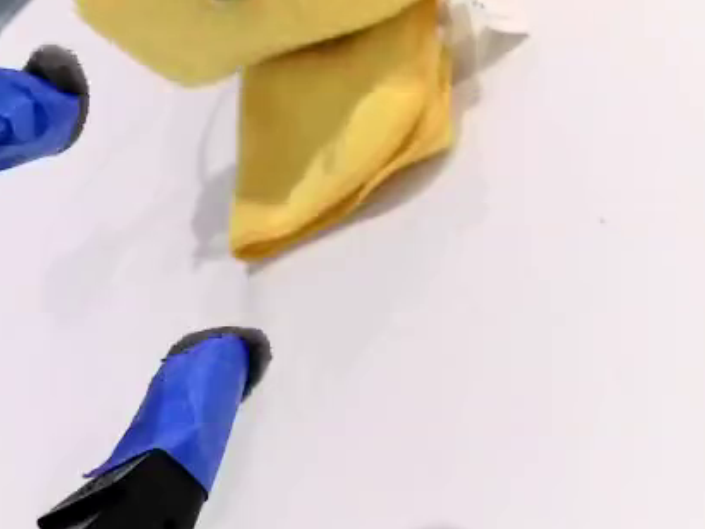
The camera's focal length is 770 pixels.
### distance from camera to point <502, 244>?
about 9.8 inches

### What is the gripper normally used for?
It is used to grasp and hold objects between its fingers.

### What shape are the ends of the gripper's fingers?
Rounded, blunt tips

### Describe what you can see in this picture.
Folded yellow fabric lies on a plain white surface near the top of the view, with part of it closer to the camera. Two gripper fingers with dark tips and blue wrapping reach in from the left side. The rest of the surface is mostly empty.

